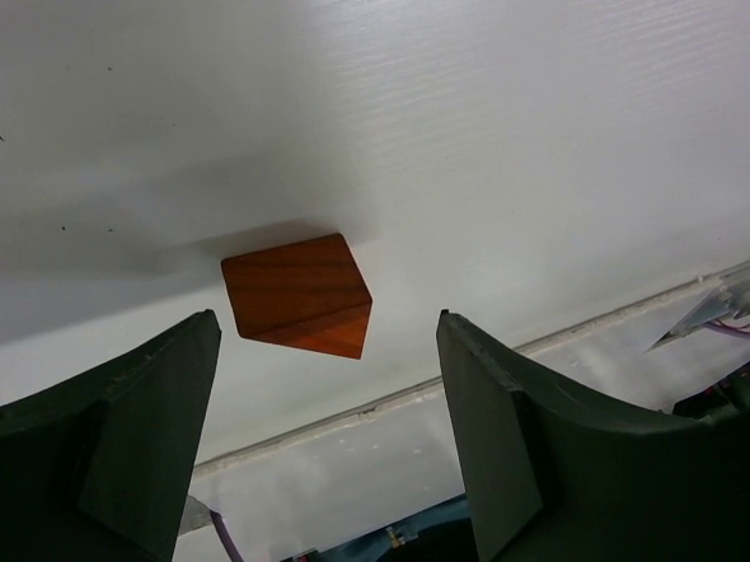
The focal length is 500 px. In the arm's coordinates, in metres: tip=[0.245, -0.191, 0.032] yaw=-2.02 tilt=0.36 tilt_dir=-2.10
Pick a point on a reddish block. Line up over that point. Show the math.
Reddish block: at (299, 293)
Where the gripper would land: (320, 306)
Offset right in the image ≈ -0.004 m
Offset up in the image ≈ 0.002 m
Image right, in the arm's axes = (cos(yaw), sin(yaw)) = (cos(-2.02), sin(-2.02)) = (-0.434, -0.901)
Image up, in the arm's axes = (-sin(yaw), cos(yaw)) = (0.901, -0.434)
Move = offset right × image right + offset up × image up = -0.004 × (-0.434, -0.901) + 0.002 × (0.901, -0.434) = (0.004, 0.003) m
Goal = tip + move = (0.245, -0.191) + (0.004, 0.003) = (0.249, -0.188) m
Distance to move = √(0.004² + 0.003²) = 0.005 m
Already lined up (within 0.02 m)? 0.005 < 0.02, so yes
